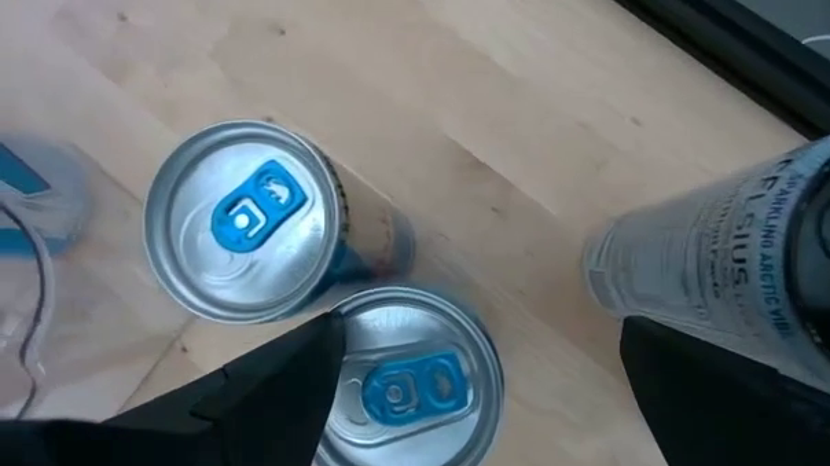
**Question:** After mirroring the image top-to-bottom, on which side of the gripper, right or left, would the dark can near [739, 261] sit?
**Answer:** right

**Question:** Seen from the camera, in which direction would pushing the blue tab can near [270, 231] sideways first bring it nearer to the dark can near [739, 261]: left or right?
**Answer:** right

